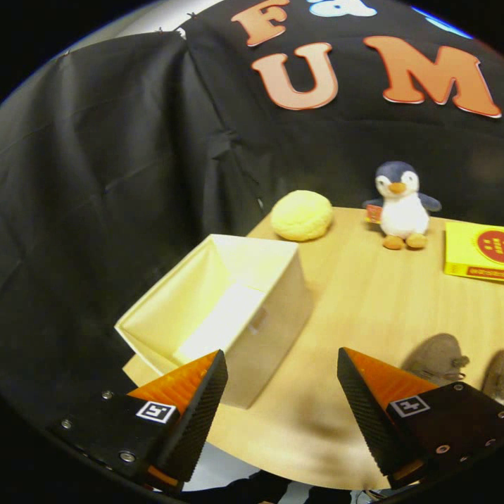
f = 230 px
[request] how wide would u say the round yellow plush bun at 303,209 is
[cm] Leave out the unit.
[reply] 16
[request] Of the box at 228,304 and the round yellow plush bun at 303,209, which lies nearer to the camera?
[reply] box
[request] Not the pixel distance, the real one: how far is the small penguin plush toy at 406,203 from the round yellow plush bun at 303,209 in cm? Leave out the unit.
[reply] 25
